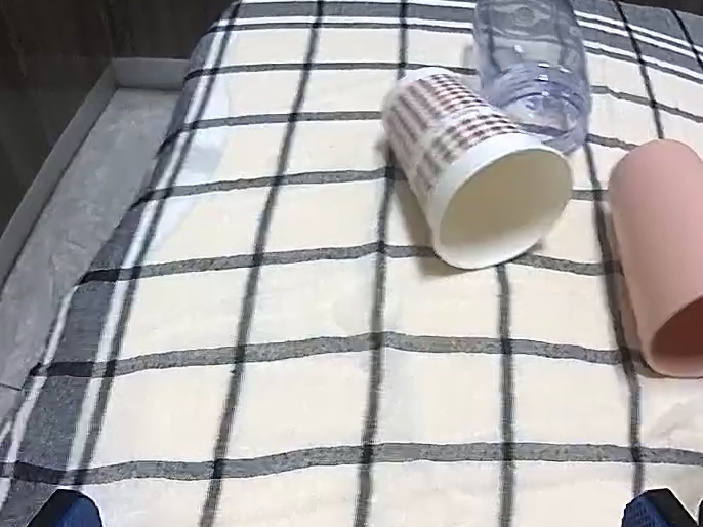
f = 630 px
Q: Down or up in the picture: which way must the pink cup seen at x=702, y=284 go to end up at the white cup seen at x=491, y=187?
A: up
Q: In the picture, would the pink cup seen at x=702, y=284 be moved right or left to get to the white cup seen at x=491, y=187?
A: left
